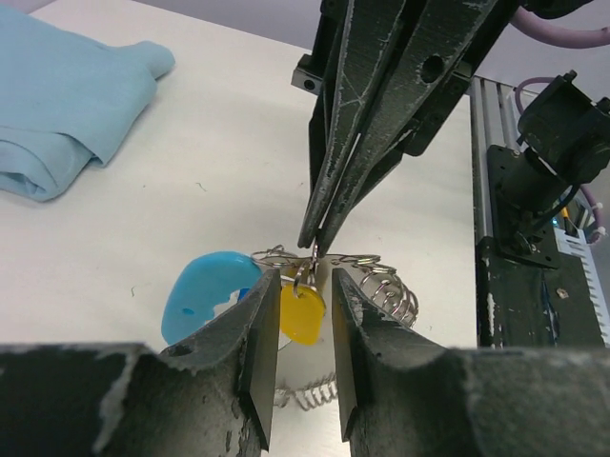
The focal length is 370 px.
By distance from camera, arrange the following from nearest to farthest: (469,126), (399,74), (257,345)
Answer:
(257,345), (399,74), (469,126)

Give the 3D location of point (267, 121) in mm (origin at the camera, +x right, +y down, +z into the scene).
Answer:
(-58, -141, 492)

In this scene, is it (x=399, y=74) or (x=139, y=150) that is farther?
(x=139, y=150)

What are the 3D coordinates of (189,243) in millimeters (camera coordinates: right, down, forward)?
(-117, 15, 356)

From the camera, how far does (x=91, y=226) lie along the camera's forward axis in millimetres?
350

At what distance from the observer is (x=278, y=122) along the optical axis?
49.6cm

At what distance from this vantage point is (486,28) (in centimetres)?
14.8

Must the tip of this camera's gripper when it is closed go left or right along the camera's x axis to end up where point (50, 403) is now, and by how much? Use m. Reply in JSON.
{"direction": "left", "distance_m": 0.019}

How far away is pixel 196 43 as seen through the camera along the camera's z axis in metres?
0.590

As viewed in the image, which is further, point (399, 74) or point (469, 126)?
point (469, 126)

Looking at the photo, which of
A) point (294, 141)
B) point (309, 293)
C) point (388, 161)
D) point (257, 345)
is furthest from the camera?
point (294, 141)

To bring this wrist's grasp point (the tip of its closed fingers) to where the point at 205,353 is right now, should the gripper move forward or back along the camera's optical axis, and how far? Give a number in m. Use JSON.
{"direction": "back", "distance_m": 0.079}

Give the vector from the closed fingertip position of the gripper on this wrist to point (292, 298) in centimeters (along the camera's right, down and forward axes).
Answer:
(-0.6, 1.2, 1.6)

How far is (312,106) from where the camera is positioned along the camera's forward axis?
1.741 feet

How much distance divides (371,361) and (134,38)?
664 millimetres

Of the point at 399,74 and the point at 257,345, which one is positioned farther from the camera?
the point at 399,74

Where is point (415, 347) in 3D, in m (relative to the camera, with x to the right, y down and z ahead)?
(0.021, 0.024, 0.074)

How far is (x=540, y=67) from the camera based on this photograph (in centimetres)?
63.0

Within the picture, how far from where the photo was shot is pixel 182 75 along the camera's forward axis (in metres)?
0.528

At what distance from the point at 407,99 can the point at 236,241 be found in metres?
0.264

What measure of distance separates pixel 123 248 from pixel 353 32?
11.68 inches

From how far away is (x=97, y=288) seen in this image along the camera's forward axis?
0.313m

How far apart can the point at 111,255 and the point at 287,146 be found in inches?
9.36

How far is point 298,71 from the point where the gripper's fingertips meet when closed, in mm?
105

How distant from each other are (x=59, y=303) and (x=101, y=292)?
31 mm

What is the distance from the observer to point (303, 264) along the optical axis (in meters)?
0.164

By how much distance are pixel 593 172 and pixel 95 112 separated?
1.684 ft
